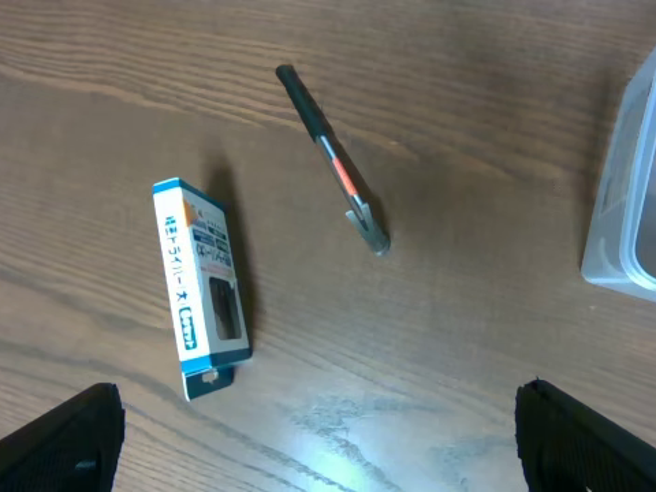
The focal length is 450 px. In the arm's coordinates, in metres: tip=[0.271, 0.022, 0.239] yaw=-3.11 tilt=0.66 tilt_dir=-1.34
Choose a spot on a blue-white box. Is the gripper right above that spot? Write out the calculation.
Blue-white box: at (200, 289)
Spot straight below the gripper: (380, 352)
Error right in the image ≈ -0.115 m
Error up in the image ≈ 0.043 m
Image right, in the arm's axes = (cos(yaw), sin(yaw)) = (cos(-3.11), sin(-3.11)) = (-1.000, -0.032)
Image up, in the arm's axes = (-sin(yaw), cos(yaw)) = (0.032, -1.000)
Move = error right · image right + error up · image up = -0.115 · (-1.000, -0.032) + 0.043 · (0.032, -1.000) = (0.116, -0.039) m
Goal = tip + move = (0.271, 0.022) + (0.116, -0.039) = (0.387, -0.017) m
Length of the move = √(0.116² + (-0.039)²) = 0.122 m
Lined up (within 0.02 m)? 0.122 ≥ 0.02, so no
